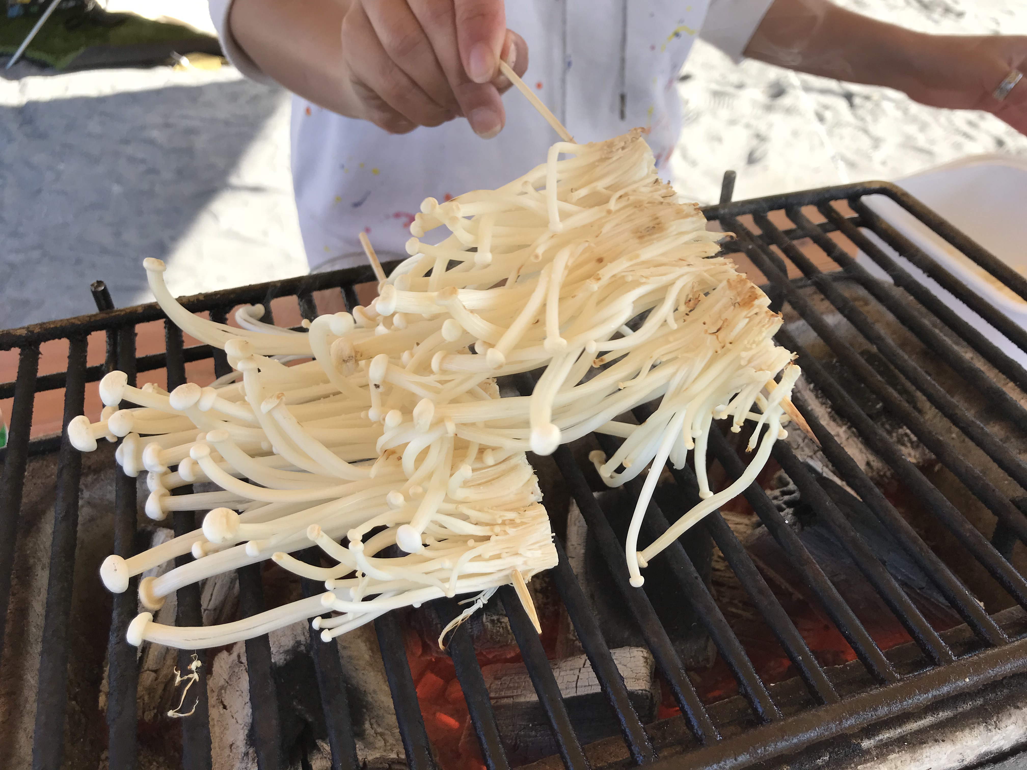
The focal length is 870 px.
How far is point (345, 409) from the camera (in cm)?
31.5
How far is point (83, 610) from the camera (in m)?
0.35
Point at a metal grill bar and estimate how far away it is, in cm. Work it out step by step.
Position in the image: (637, 601)
Endpoints: (557, 449), (709, 740)
Apparent size = √((709 − 557)² + (740 − 449)²) = 328 px
True size ≈ 11.3 cm
Depth = focal length × true size ÷ apparent size = 870 × 11.3 ÷ 328 = 30.0 cm
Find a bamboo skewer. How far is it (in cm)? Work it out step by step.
Position in the image: (535, 102)
Endpoints: (499, 59), (572, 142)
Apparent size = √((572 − 499)² + (142 − 59)²) = 111 px
True size ≈ 4.0 cm
Depth = focal length × true size ÷ apparent size = 870 × 4.0 ÷ 111 = 31.4 cm
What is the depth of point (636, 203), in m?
0.31
